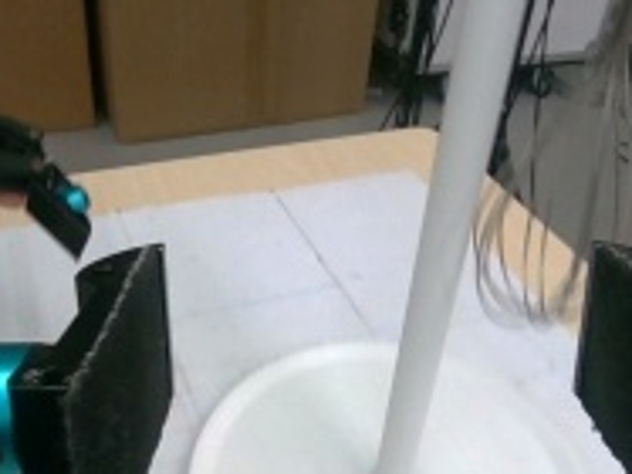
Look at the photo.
Subtracting the depth of pixel [228, 15] from that of pixel [559, 55] gives 2 feet.
The segment joining pixel [228, 15] and pixel [397, 62] has a length of 2 feet.
The straight-line distance between pixel [329, 126] and pixel [613, 279] is 7 feet.
Checking pixel [326, 143] against pixel [258, 99], the farther from the camera turns out to be pixel [258, 99].
The camera sees pixel [329, 126] at a depth of 7 feet.
The distance between the lens and pixel [397, 62] is 7 feet.
